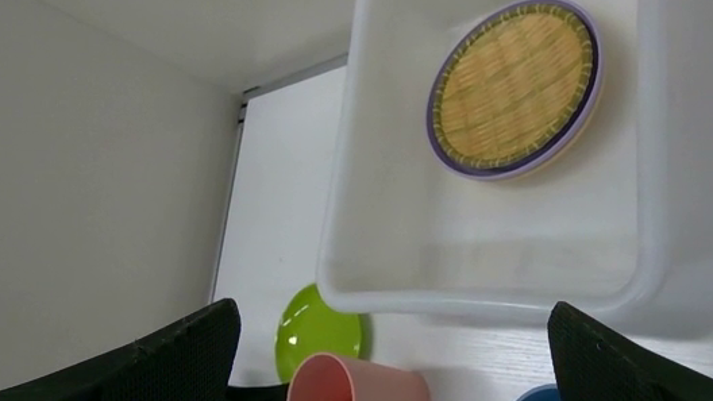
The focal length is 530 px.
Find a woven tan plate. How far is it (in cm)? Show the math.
Pixel: (513, 88)
Endpoints: (445, 161), (588, 18)
Apparent size = sqrt((588 - 445)^2 + (161 - 18)^2) = 202 px
Physical size: about 18.9 cm
Depth = focal length * physical size / apparent size = 530 * 18.9 / 202 = 49.6 cm
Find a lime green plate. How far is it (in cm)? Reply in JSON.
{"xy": [312, 328], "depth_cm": 67.6}
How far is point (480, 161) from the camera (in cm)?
52.1
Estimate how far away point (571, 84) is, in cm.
48.2
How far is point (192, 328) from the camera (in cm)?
11.8
